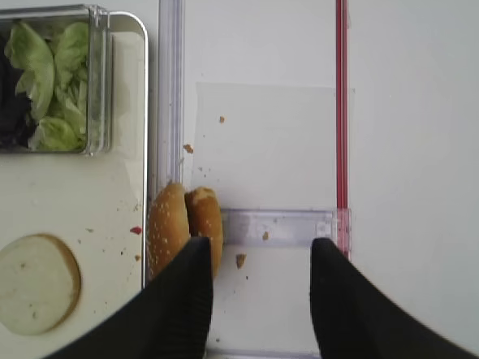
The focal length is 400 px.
What's the approach-axis offset to the tray at (84, 200) from the fingertips, in meters? Digits only. 0.262
Work out how far left or right the tray at (84, 200) is from the claw. Use meters. Digits only. Use signs: + is right. -0.178
